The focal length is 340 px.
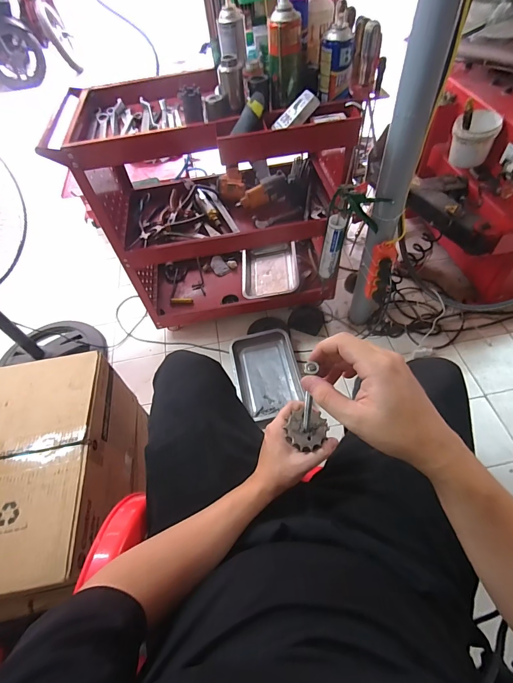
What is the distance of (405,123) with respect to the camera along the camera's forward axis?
2.403 feet

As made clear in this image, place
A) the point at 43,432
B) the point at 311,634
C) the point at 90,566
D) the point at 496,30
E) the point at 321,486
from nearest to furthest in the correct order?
the point at 311,634
the point at 90,566
the point at 321,486
the point at 43,432
the point at 496,30

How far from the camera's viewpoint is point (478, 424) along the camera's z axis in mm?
1068

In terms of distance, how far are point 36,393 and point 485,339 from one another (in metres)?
1.343

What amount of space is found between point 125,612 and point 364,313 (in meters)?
1.101

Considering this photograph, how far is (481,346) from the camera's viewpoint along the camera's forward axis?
1191 millimetres

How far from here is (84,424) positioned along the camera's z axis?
0.620 meters

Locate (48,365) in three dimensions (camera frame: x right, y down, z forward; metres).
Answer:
(-0.434, 0.049, 0.711)

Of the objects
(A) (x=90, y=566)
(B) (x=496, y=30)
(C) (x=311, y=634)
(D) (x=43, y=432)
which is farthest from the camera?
(B) (x=496, y=30)

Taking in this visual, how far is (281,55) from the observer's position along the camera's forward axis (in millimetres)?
689

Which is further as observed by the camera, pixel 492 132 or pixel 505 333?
pixel 505 333

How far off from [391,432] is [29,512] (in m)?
0.586

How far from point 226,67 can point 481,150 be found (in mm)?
851

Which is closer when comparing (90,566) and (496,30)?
(90,566)

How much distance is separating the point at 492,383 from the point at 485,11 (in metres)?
1.207

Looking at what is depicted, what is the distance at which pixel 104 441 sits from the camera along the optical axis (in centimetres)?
66.4

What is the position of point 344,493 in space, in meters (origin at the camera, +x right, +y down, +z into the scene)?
(0.117, 0.202, 0.454)

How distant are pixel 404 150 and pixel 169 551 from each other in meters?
0.890

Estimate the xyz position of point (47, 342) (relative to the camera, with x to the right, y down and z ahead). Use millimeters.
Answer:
(-773, 4, 1261)

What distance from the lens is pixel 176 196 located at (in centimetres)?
117.8

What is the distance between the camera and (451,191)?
4.111 ft

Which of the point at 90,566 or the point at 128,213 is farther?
the point at 128,213

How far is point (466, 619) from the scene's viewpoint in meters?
0.401
